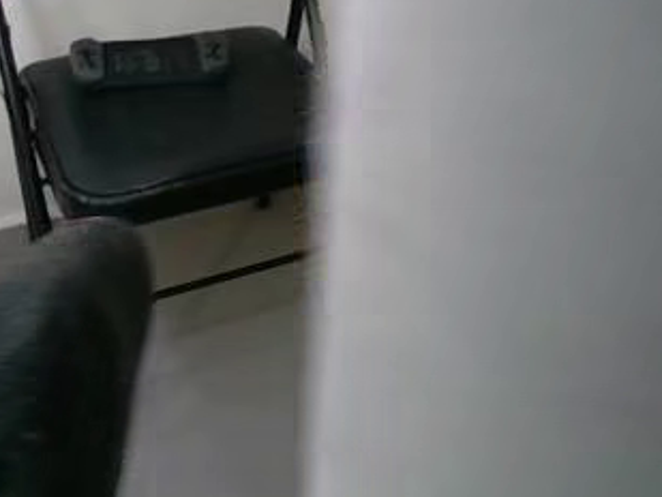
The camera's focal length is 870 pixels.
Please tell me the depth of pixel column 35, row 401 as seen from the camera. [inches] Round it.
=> 3 in.
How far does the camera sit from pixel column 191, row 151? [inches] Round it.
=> 36 in.
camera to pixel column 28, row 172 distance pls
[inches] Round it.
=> 39 in.
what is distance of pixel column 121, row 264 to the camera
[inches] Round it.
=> 4 in.
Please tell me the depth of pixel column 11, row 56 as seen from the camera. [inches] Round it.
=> 38 in.
